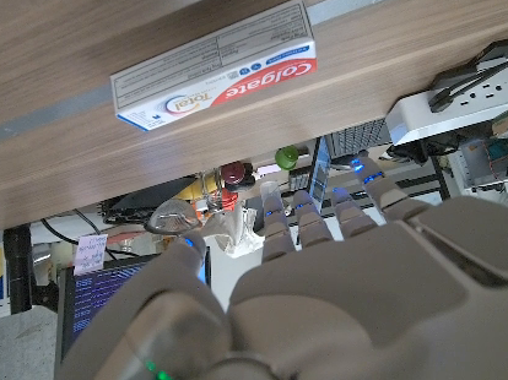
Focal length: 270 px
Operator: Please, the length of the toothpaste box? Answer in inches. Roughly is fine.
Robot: 5 inches
